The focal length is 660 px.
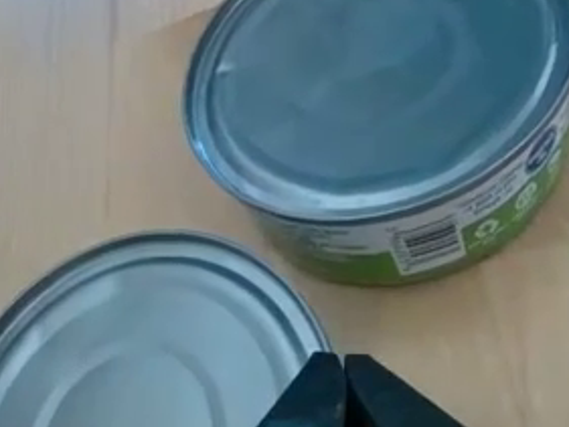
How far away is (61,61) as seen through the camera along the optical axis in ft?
0.755

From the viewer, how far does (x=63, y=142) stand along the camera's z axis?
0.210m

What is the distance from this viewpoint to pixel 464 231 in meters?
0.130

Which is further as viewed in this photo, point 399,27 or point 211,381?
point 399,27

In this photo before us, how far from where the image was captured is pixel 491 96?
0.417 ft

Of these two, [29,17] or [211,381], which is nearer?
[211,381]

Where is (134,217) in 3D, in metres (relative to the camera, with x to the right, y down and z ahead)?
(-0.042, 0.001, 0.184)

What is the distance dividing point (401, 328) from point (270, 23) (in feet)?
0.250

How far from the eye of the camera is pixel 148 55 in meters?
0.217

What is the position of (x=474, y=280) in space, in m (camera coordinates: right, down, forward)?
(0.041, 0.015, 0.141)

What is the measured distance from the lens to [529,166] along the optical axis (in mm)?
129

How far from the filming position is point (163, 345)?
0.127 meters

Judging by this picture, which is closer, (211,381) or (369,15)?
(211,381)

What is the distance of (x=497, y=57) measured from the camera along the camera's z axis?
0.131 meters

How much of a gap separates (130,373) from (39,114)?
0.124 metres

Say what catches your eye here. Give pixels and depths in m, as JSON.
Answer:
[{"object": "green label", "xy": [495, 227], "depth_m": 0.134}]

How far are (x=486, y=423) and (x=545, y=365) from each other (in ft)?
0.054
